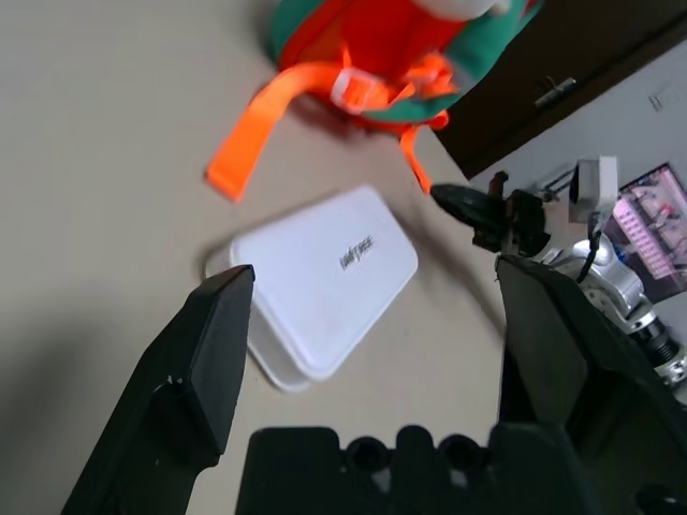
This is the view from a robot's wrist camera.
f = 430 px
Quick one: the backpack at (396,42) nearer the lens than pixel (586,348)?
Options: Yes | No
No
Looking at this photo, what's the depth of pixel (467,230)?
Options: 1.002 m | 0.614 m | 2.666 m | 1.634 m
0.614 m
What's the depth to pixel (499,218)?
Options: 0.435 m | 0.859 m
0.435 m
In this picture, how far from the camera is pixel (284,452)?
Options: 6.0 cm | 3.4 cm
6.0 cm
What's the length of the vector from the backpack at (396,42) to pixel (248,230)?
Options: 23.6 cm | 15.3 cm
23.6 cm
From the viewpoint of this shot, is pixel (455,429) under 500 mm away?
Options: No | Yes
Yes
